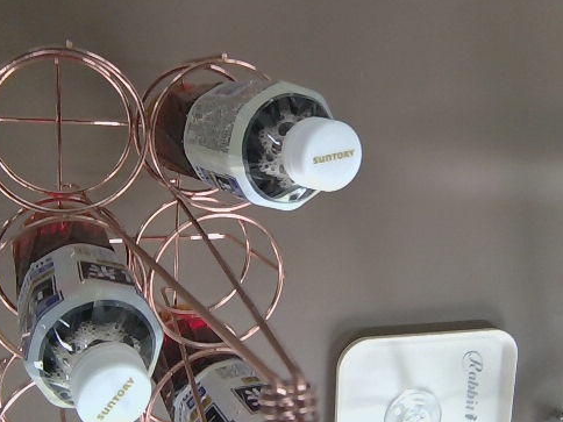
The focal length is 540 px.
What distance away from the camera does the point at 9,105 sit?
44.5cm

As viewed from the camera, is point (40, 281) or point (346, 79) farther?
point (346, 79)

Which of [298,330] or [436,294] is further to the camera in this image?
[436,294]

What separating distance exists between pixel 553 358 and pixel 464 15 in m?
0.412

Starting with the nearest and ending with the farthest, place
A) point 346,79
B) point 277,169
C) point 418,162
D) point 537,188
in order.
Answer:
point 277,169
point 346,79
point 418,162
point 537,188

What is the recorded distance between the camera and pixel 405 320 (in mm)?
594

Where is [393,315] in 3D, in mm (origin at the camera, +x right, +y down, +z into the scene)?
(120, 112, 589)

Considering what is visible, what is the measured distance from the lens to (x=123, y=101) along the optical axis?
18.21 inches

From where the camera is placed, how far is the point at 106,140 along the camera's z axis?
1.551ft

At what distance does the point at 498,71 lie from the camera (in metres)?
0.584

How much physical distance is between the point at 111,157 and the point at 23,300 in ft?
0.685

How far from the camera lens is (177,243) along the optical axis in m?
0.497

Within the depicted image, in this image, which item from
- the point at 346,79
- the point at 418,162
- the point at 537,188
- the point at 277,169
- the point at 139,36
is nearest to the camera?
the point at 277,169

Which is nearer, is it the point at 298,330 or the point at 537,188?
the point at 298,330

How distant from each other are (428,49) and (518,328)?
335 millimetres

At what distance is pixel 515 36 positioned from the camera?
0.584 metres

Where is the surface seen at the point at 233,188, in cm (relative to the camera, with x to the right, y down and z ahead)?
(-2.7, -1.2, 30.1)

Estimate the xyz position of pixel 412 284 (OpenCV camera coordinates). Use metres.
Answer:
(0.140, 0.079, 0.590)

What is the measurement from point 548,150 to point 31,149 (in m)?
0.536

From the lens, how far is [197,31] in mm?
483

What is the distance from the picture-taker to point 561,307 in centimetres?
65.6

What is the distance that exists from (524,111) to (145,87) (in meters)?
0.402

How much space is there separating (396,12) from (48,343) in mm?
446
